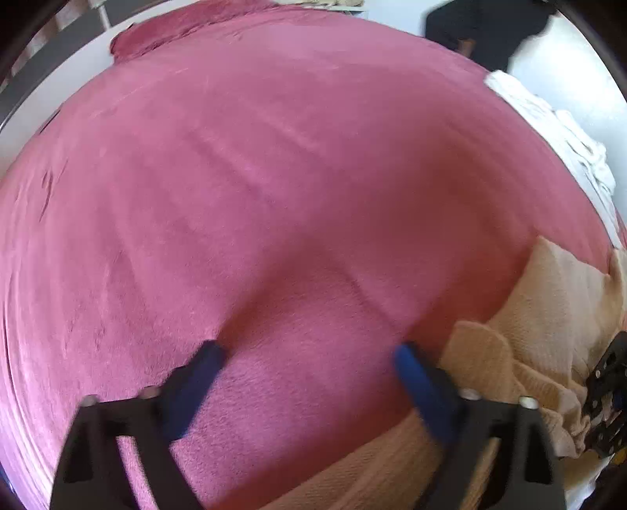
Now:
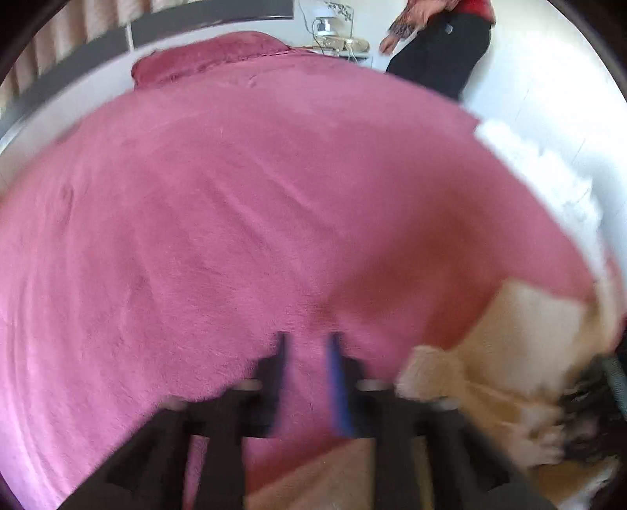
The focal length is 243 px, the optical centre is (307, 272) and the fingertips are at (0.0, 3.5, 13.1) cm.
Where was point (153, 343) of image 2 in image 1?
[138, 330]
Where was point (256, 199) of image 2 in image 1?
[249, 144]
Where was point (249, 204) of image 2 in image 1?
[241, 151]
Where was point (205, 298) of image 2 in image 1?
[194, 268]
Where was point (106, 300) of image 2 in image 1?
[86, 284]
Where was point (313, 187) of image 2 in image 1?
[315, 128]
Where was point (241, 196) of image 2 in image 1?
[231, 143]
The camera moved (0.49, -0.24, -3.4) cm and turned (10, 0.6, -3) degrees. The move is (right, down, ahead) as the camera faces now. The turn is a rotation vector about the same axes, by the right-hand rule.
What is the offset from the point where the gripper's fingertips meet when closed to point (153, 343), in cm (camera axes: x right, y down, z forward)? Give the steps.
In image 1: (138, 330)
Lens distortion: too large to triangulate
Depth ≈ 13.8 cm
Right of the camera ≈ -10.7 cm
Down from the camera ≈ 4.9 cm
Offset = (right, down, depth) - fingertips = (-10.7, 4.9, 13.8) - (0.0, 3.5, 13.1) = (-10.7, 1.4, 0.7) cm
Between the fingers? no
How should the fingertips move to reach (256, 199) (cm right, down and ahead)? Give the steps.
In image 1: (249, 144)
Lens distortion: too large to triangulate
Depth ≈ 20.3 cm
Right of the camera ≈ -4.5 cm
Down from the camera ≈ -6.4 cm
Offset = (right, down, depth) - fingertips = (-4.5, -6.4, 20.3) - (0.0, 3.5, 13.1) = (-4.5, -9.9, 7.2) cm
Between the fingers? no
